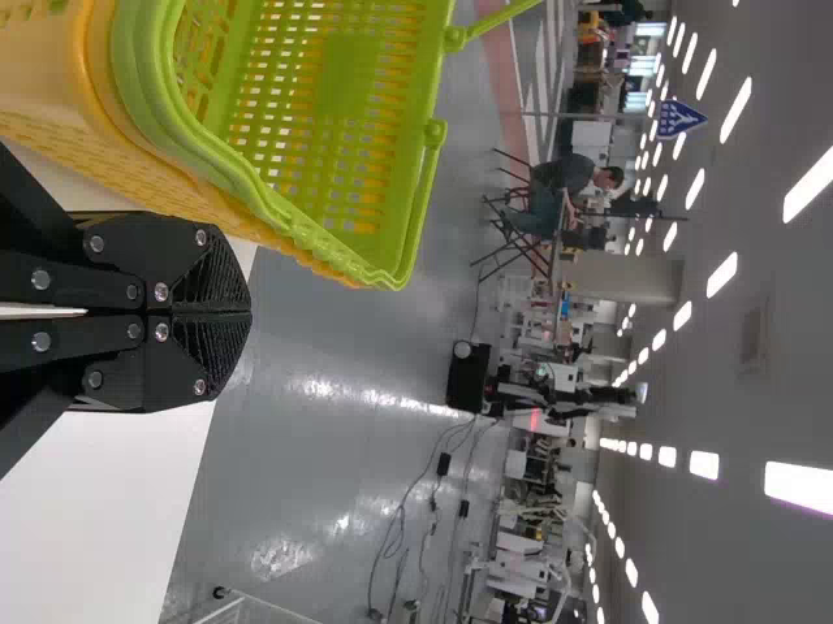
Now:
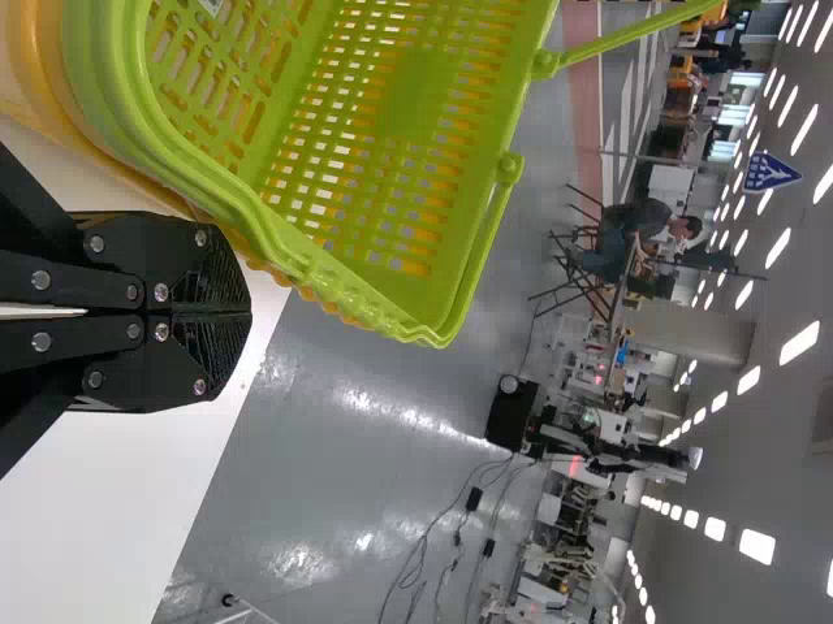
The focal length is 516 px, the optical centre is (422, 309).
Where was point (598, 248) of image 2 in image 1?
[530, 208]
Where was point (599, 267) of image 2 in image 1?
[534, 225]
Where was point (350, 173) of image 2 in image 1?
[296, 151]
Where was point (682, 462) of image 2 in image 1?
[630, 398]
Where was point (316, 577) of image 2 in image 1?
[302, 559]
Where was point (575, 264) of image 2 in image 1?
[511, 225]
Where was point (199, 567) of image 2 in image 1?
[188, 565]
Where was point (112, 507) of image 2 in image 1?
[121, 484]
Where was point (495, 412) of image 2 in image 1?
[452, 378]
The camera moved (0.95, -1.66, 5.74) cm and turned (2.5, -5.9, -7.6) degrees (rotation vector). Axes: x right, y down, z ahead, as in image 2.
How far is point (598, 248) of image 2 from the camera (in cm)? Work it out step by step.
Same point in image 1: (530, 208)
Lens distortion: small
Without the rotation = (530, 208) rotated by (-2.5, 5.9, 7.6) degrees = (597, 248)
Disparity in x = 597 - 598 = -1 px, too small to triangulate
Estimated depth ≈ 462.5 cm
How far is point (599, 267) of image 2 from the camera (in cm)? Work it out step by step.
Same point in image 1: (534, 225)
Lens distortion: small
Without the rotation = (534, 225) rotated by (-2.5, 5.9, 7.6) degrees = (599, 265)
Disparity in y = 265 - 267 = -2 px, too small to triangulate
Estimated depth ≈ 457.9 cm
